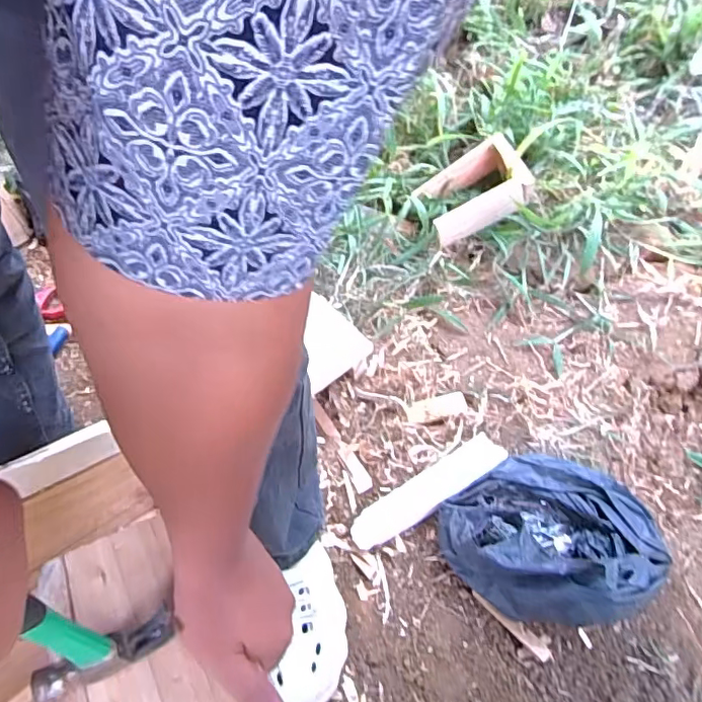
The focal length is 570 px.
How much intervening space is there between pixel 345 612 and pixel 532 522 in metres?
0.288

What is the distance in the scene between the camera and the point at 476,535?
0.772 meters

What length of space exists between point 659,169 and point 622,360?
0.411 meters

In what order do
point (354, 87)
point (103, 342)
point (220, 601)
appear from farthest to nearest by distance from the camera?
1. point (220, 601)
2. point (103, 342)
3. point (354, 87)

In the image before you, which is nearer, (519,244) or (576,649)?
(576,649)

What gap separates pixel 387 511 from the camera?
0.815m

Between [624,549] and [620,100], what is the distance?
98.5 centimetres

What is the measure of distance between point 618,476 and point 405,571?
0.344 meters

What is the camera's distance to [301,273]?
194 millimetres

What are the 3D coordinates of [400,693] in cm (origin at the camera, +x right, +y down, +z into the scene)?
(6.1, 42.1, 69.3)

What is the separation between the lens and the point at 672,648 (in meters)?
0.781

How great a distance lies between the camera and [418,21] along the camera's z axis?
0.134 meters

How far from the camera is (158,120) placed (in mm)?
138

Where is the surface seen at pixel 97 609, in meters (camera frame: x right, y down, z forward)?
(-0.188, 0.192, 0.423)

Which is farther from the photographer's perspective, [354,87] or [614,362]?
[614,362]

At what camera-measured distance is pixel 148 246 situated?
0.167 m

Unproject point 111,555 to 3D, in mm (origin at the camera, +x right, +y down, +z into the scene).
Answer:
(-187, 160, 443)

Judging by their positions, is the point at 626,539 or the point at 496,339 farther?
the point at 496,339

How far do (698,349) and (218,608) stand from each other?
0.852 metres

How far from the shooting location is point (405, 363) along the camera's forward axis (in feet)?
3.079

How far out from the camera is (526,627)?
735 millimetres

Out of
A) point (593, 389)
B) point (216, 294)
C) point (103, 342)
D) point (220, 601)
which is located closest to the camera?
point (216, 294)

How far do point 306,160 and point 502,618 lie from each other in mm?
741
